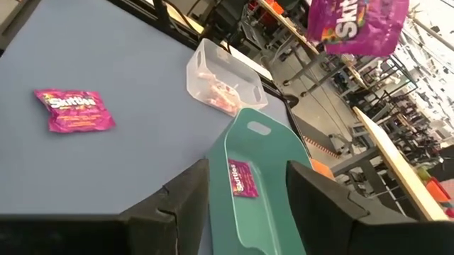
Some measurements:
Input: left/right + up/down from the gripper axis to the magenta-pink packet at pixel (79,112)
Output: It's 8.4 inches to the left and 1.3 inches down.
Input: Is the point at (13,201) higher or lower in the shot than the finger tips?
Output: The point at (13,201) is lower in the shot.
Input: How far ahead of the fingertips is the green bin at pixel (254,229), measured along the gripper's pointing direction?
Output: About 8.8 inches, forward only.
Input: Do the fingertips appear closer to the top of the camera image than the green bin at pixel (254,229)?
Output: Yes.
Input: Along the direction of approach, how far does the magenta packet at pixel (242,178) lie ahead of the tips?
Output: Approx. 11.8 inches.
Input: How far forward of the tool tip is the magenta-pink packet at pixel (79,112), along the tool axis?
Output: Roughly 7.9 inches ahead of the tips.
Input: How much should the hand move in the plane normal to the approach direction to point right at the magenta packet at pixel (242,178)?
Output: The sideways and vertical offset from the gripper's axis to the magenta packet at pixel (242,178) is 0.6 inches to the right and 7.8 inches down.
